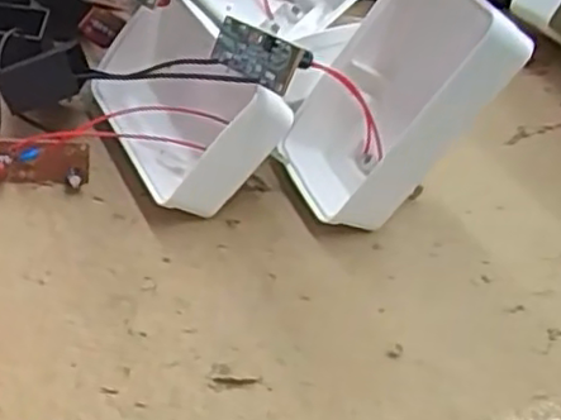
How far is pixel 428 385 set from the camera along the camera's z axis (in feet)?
0.840

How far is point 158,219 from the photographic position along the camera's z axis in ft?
0.957

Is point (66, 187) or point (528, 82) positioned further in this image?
point (528, 82)

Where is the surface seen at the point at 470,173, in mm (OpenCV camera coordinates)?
(77, -14, 349)

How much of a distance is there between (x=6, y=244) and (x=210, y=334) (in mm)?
80

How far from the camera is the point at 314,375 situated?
25.1 cm

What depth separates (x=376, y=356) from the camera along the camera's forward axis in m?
0.260

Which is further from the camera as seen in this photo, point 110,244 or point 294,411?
point 110,244

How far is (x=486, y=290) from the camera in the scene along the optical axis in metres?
0.296

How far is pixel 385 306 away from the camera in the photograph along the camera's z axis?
279mm

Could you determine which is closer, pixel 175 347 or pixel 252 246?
pixel 175 347

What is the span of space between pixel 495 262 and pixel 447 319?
0.136ft

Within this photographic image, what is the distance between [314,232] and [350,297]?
0.035m

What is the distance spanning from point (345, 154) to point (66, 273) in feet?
0.423

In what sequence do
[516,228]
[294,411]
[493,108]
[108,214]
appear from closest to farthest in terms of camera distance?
[294,411] < [108,214] < [516,228] < [493,108]

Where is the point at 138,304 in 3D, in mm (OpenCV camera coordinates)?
(-47, 31, 259)

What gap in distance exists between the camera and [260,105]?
0.887ft

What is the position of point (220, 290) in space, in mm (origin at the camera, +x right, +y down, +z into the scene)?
(-20, 28, 272)

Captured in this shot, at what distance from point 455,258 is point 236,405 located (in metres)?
0.114

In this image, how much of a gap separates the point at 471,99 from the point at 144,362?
14.1 cm

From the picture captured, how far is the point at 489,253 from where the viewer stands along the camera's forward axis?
31.4 centimetres

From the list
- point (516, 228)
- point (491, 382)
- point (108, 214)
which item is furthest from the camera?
point (516, 228)

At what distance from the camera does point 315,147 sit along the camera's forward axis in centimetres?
33.5
